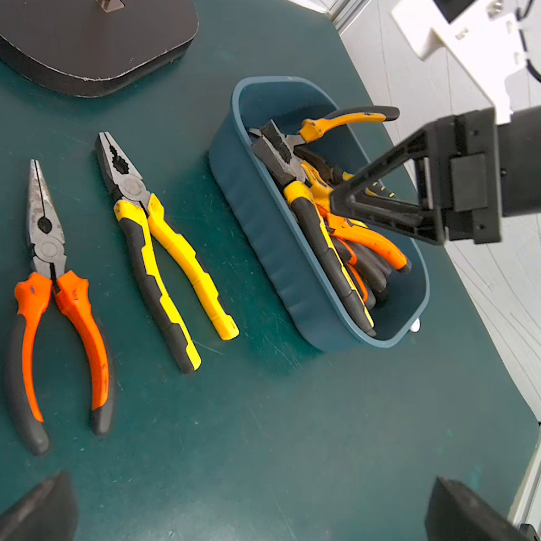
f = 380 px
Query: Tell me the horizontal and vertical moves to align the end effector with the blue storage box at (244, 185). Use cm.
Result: 0.6 to the left / 2.0 up
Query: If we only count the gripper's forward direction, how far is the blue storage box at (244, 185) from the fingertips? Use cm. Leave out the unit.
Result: 25.0
